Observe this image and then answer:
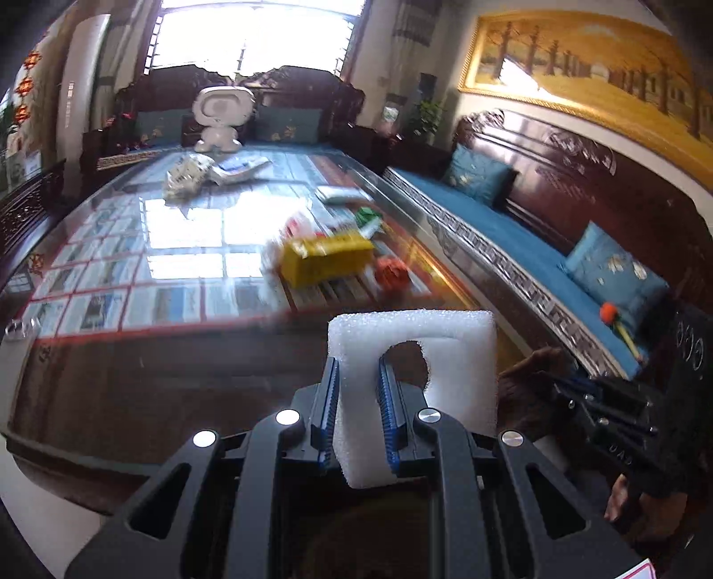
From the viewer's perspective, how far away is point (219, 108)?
803 mm

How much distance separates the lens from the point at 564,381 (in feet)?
0.474

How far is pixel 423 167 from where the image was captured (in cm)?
170.4

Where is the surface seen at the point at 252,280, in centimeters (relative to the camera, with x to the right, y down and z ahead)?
(-13.1, -2.1, 32.4)

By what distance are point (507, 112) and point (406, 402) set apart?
1997 mm

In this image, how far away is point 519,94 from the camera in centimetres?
119.8

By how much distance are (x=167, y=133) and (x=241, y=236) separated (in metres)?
1.915

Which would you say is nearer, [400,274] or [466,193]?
[400,274]

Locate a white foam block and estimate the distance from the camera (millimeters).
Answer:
[455,356], 110 millimeters

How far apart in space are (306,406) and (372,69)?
2.651 m

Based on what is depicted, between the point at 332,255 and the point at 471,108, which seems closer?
the point at 332,255

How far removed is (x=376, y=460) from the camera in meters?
0.102

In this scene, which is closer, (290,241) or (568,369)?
(568,369)

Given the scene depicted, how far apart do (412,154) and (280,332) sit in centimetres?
174.9

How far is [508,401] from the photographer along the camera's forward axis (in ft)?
0.543

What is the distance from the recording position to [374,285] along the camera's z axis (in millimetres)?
377

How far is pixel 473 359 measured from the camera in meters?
0.108

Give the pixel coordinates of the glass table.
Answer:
(134, 383)

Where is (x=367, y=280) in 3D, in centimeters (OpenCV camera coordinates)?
(1.3, -2.4, 38.3)
